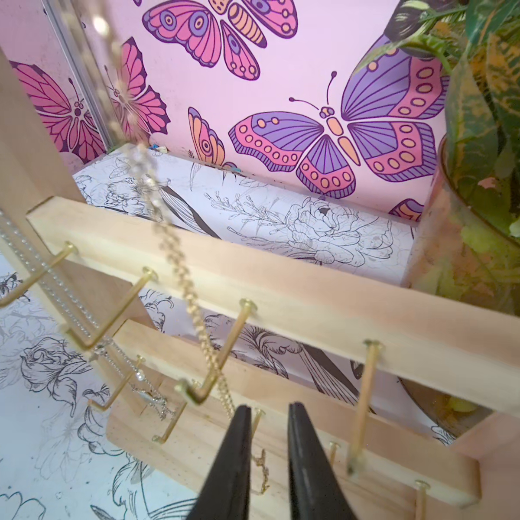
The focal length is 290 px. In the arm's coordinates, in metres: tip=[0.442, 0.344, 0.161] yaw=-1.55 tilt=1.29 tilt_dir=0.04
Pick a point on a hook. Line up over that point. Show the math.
Hook: at (369, 374)
Spot straight below the gripper: (282, 506)
Gap right in the image: about 0.028 m
Gap up in the image: about 0.000 m
Image right, in the arm's axes = (cos(yaw), sin(yaw)) = (cos(-1.55), sin(-1.55)) = (0.021, -1.000)
Image up, in the arm's axes = (-sin(yaw), cos(yaw)) = (1.000, 0.021)
Move = gap right * image right + gap up * image up = 0.028 * (0.021, -1.000) + 0.000 * (1.000, 0.021) = (0.001, -0.028) m
Goal = tip + move = (0.442, 0.344) + (0.001, -0.028) = (0.443, 0.316) m
Length of the move = sqrt(0.001^2 + (-0.028)^2) = 0.028 m
Already lined up (within 0.02 m)? 0.028 >= 0.02, so no
